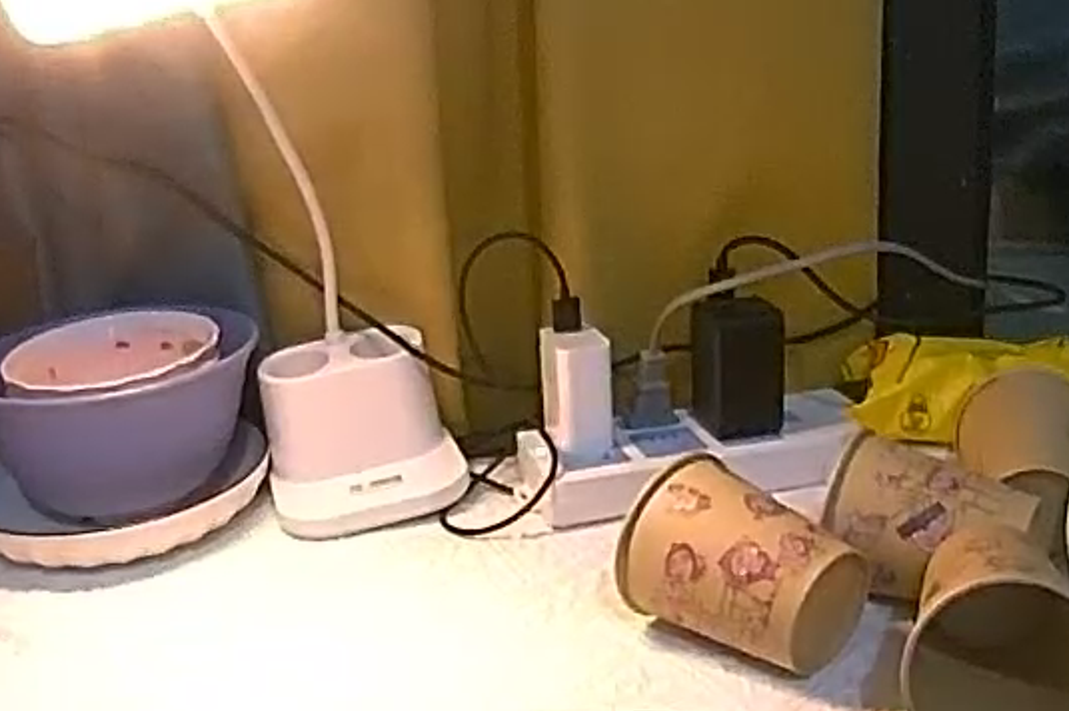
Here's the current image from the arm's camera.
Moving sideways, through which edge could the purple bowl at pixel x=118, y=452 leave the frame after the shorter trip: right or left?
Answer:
left
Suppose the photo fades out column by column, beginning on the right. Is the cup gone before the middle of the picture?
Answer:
yes
